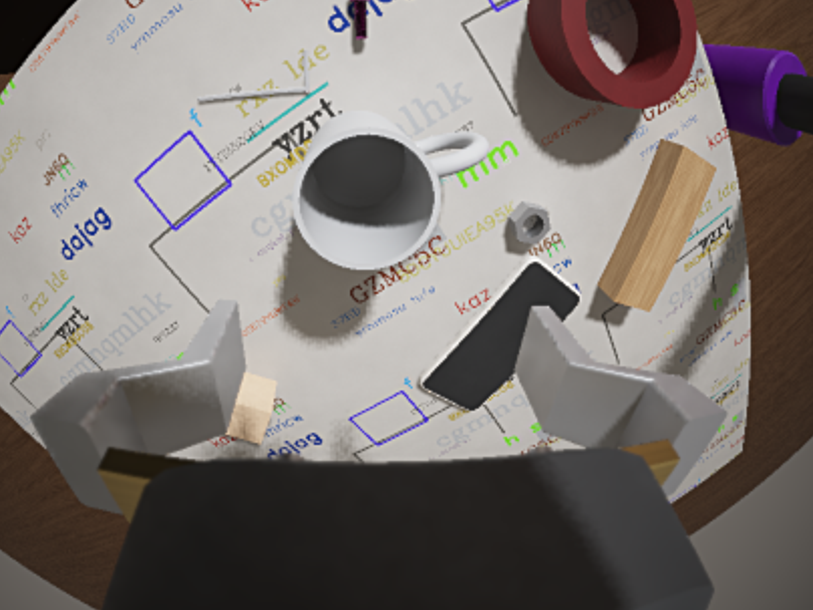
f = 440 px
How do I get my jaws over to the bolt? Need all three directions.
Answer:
It's 3mm left, 99mm up and 181mm forward.
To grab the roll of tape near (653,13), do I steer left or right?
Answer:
Right, no doubt.
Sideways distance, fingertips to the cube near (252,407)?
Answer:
87mm left, more or less.
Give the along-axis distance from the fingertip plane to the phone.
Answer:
That'd be 181mm.
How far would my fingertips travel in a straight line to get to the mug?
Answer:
approx 185mm
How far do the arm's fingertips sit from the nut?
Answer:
My estimate: 226mm.
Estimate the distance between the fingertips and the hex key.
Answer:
About 201mm.
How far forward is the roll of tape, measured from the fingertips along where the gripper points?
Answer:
Estimated 175mm.
